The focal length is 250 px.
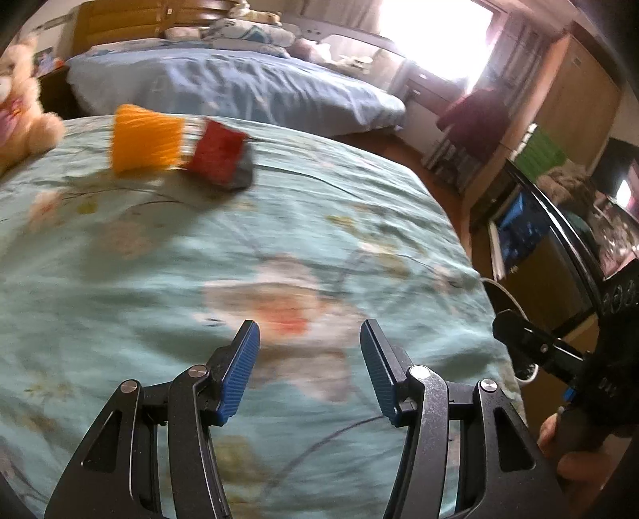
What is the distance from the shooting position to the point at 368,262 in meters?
0.21

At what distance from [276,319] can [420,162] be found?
2592 millimetres

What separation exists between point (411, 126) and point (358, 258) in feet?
8.76

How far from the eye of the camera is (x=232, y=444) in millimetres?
94

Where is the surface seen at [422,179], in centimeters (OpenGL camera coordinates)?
(99.2, 71.9, -188.3)

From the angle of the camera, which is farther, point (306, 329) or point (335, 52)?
point (335, 52)

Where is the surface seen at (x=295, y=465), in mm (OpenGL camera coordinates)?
(-6, -104, -95)

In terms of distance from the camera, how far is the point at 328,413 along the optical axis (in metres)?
0.12

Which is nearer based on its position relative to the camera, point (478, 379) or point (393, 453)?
point (393, 453)

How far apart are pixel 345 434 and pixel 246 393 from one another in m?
0.06

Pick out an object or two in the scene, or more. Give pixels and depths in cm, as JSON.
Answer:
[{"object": "orange ribbed wrapper", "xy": [147, 137], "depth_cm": 16.5}]

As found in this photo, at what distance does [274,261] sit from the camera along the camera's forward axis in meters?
0.18

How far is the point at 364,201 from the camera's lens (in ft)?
0.91

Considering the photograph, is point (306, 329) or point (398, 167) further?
point (398, 167)

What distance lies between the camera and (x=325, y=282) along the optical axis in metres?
0.18

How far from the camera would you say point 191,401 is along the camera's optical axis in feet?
0.20

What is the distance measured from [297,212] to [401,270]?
11.0 centimetres

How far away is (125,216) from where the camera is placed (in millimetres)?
156
